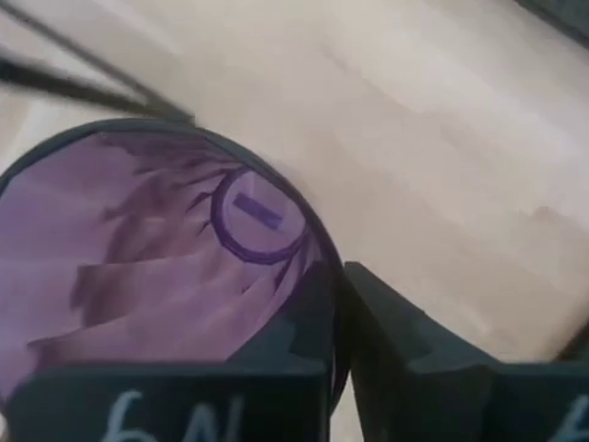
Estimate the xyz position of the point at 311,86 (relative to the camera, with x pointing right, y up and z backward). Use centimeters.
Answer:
(1.2, 9.8, -29.1)

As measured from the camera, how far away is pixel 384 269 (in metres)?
0.305

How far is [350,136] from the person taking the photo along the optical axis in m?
0.293

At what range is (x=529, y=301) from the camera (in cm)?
29.3

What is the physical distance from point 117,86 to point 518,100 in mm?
273

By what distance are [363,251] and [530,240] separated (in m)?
0.121

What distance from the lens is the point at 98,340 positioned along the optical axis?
13.0 centimetres

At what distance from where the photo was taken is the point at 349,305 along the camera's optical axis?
3.71 inches

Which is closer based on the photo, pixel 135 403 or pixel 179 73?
pixel 135 403

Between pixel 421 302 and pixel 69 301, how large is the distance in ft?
0.809

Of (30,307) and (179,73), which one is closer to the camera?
(30,307)

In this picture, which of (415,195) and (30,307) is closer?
(30,307)

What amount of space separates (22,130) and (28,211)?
7.64 inches

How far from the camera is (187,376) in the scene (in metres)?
0.036

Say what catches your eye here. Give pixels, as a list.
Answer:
- tumbler (144, 270)

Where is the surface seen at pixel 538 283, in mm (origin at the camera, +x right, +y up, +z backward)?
(180, -46, -290)

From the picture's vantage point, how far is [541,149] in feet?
0.904

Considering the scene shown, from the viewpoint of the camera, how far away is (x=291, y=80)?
293 millimetres
